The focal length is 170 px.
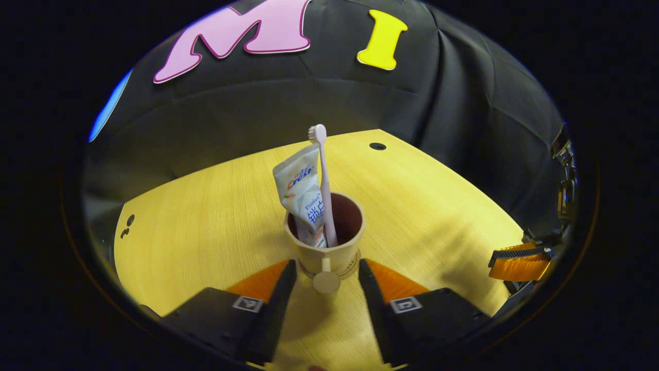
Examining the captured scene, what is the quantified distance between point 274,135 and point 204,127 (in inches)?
7.56

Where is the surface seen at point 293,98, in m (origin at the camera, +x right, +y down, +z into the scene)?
(-0.085, -0.256, 0.340)

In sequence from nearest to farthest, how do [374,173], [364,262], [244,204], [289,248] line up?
[364,262] < [289,248] < [244,204] < [374,173]

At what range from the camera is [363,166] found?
0.381 metres

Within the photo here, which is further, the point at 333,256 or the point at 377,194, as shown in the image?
the point at 377,194

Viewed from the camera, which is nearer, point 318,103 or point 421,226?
point 421,226

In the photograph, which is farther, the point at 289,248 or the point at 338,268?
the point at 289,248

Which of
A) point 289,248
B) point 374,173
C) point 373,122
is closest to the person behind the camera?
point 289,248

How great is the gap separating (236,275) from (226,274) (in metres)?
0.018

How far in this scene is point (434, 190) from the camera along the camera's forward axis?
32.1 cm

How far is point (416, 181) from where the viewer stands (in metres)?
0.345

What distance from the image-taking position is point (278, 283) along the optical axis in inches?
3.73

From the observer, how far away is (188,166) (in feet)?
1.083

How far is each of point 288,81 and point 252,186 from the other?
0.940 ft

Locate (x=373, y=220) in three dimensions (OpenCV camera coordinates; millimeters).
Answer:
(76, 57, 265)

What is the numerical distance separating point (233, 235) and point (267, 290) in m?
0.193

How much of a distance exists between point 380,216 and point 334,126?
0.342m

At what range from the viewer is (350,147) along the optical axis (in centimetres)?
44.9

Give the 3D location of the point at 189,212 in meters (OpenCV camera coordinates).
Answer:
(-0.297, 0.053, 0.257)

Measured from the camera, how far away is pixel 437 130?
54.1 centimetres

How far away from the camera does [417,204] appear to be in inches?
11.49

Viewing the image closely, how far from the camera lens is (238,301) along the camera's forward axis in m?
0.060
